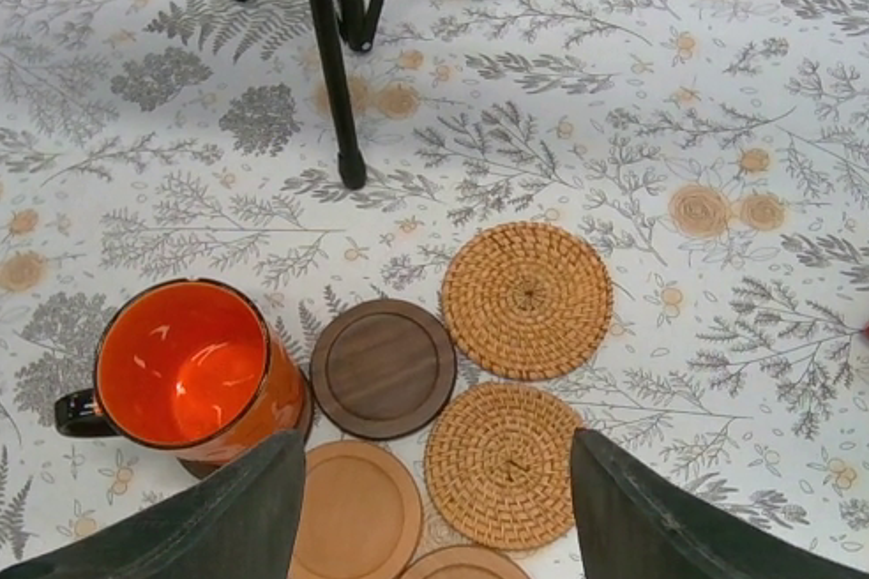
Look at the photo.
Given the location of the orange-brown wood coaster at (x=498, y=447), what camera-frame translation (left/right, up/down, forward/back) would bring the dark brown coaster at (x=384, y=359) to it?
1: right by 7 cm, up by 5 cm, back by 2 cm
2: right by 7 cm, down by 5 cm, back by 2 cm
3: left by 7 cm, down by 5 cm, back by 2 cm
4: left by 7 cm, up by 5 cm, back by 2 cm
2
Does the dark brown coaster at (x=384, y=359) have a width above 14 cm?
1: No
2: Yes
1
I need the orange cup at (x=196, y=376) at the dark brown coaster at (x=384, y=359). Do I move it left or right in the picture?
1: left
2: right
2
